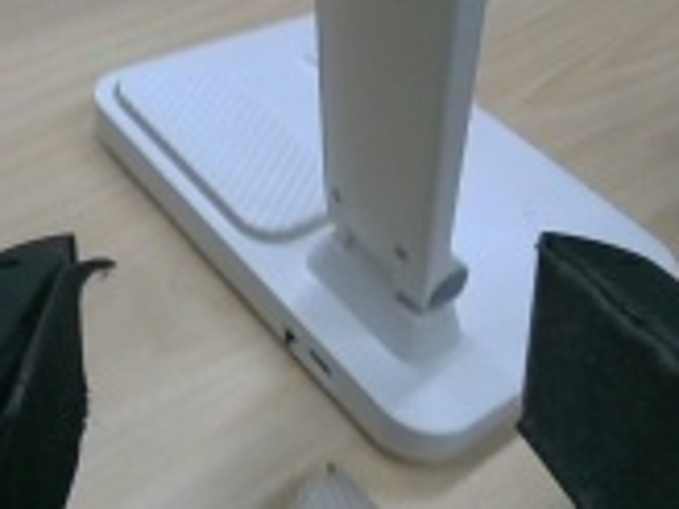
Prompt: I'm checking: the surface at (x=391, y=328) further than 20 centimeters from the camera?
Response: Yes

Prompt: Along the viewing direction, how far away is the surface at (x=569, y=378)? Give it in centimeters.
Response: 9.5 centimeters

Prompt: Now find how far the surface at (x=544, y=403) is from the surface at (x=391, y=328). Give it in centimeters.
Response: 14.0 centimeters

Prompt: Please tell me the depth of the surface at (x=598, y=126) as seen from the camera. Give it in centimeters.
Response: 35.7 centimeters

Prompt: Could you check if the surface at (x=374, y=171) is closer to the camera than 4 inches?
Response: No

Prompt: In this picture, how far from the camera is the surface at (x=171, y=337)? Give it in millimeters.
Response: 254 millimeters

